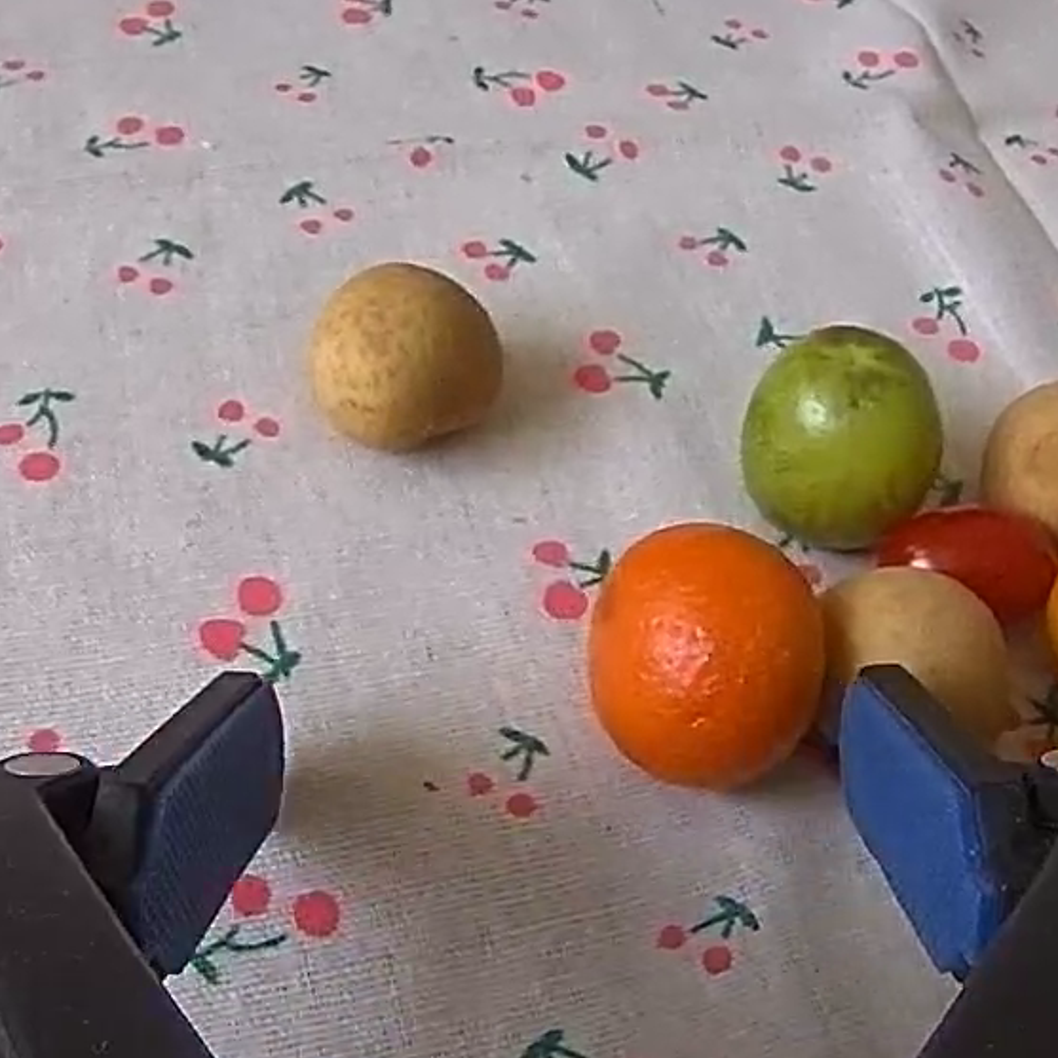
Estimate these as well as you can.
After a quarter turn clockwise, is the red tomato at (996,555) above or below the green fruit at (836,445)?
below

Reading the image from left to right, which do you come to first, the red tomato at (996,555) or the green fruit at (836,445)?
the green fruit

